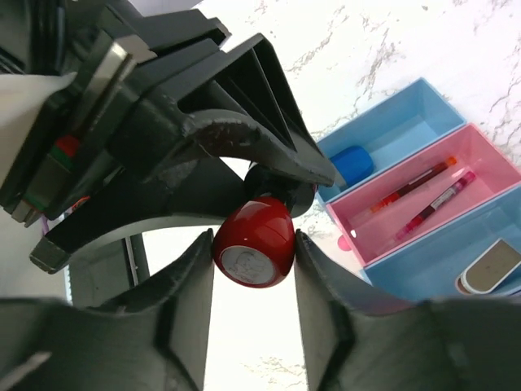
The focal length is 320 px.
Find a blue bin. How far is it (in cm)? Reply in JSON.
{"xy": [422, 270], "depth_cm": 35.2}
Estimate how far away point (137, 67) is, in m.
0.072
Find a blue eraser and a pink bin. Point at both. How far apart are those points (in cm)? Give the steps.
Blue eraser: pixel (353, 163), depth: about 39.4 cm
Pink bin: pixel (368, 234), depth: about 38.4 cm
Gap across the image: about 8.8 cm
Depth gap = 39.4 - 38.4 = 1.0 cm
Total distance = sqrt(gap across the image^2 + depth gap^2) = sqrt(8.8^2 + 1.0^2) = 8.9 cm
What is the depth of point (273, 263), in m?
0.129
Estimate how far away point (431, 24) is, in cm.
43.7
